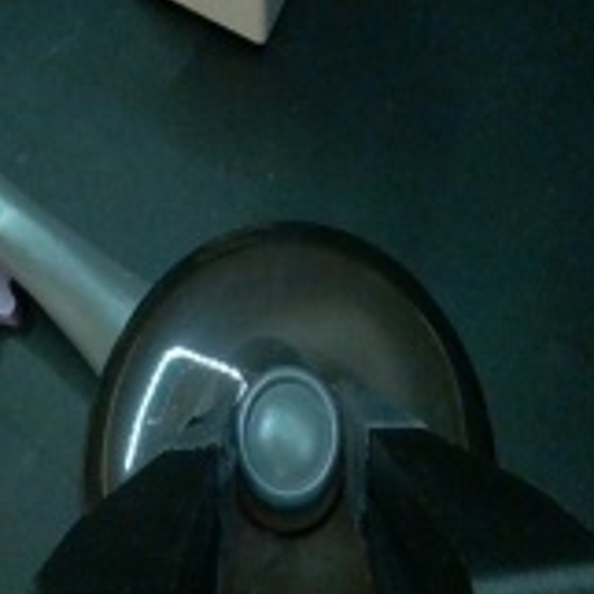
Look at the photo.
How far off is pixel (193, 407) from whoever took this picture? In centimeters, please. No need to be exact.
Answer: Approximately 14 cm.
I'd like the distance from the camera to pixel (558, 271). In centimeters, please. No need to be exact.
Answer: Approximately 23 cm.
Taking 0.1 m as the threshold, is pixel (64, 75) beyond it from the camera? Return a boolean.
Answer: True
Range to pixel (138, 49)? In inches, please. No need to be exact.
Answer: Approximately 10 in.
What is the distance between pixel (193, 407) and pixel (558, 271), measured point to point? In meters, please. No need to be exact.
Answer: Approximately 0.16 m.
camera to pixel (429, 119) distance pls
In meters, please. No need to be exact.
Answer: Approximately 0.25 m.
